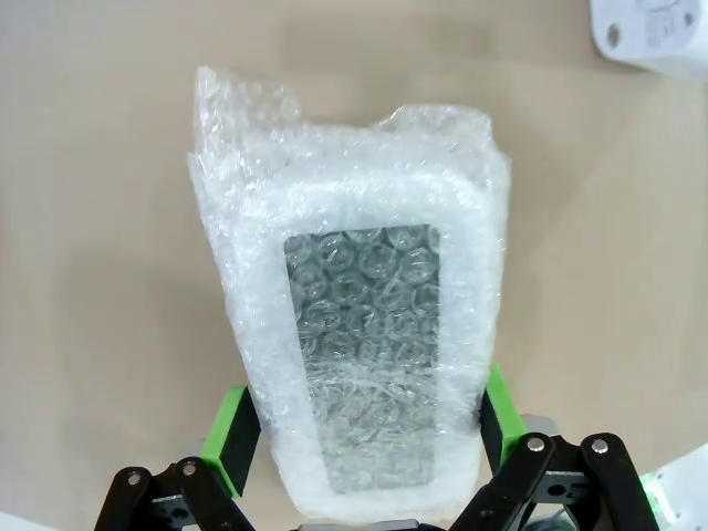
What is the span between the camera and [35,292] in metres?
0.16

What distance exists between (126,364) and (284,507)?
0.452 ft

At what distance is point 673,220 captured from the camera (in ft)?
0.52

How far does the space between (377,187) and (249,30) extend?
0.294 ft

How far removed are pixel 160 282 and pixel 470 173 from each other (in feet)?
0.45

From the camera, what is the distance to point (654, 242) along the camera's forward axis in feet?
0.53

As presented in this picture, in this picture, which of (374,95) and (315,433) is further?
(374,95)

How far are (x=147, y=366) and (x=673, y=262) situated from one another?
0.916 ft

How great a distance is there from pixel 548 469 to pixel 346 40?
5.87 inches

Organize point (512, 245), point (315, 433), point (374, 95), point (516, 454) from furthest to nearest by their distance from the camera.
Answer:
point (512, 245), point (374, 95), point (315, 433), point (516, 454)

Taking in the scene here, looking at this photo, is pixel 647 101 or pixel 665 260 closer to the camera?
pixel 647 101

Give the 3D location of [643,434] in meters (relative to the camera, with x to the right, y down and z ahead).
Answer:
(0.205, 0.117, 0.220)

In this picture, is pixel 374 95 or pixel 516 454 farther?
pixel 374 95

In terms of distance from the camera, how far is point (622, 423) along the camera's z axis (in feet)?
0.69

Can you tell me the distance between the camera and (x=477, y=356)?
0.11 meters

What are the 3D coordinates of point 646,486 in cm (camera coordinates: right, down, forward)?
(44.0, 32.7, 43.4)

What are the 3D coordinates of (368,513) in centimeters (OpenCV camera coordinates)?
(0.4, 9.2, 13.3)

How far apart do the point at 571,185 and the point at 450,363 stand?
3.87 inches

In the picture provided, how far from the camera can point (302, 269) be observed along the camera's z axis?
0.10m

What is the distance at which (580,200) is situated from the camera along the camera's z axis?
0.503 feet

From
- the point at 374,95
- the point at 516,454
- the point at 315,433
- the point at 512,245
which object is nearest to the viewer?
the point at 516,454

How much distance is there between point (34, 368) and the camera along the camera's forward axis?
0.605 ft

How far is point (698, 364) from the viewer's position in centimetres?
19.8
